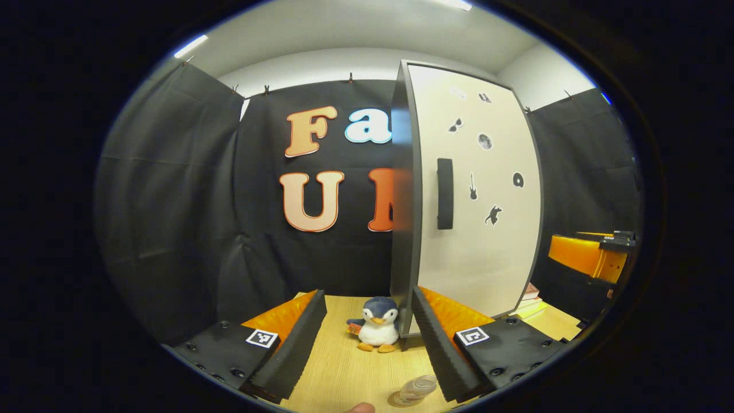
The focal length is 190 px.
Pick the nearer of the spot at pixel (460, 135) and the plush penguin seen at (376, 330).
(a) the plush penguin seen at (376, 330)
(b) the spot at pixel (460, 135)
b
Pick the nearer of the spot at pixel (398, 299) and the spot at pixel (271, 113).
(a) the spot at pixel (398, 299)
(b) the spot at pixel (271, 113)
a
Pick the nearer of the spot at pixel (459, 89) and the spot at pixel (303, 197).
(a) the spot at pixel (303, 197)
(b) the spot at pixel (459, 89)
b
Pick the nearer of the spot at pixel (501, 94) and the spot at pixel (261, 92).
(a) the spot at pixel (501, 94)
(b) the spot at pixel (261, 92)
a
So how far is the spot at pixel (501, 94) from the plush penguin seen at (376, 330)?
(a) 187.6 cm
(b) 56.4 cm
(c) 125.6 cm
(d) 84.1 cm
d
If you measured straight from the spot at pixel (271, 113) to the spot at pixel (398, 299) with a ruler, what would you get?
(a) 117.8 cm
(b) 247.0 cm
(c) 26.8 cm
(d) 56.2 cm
a
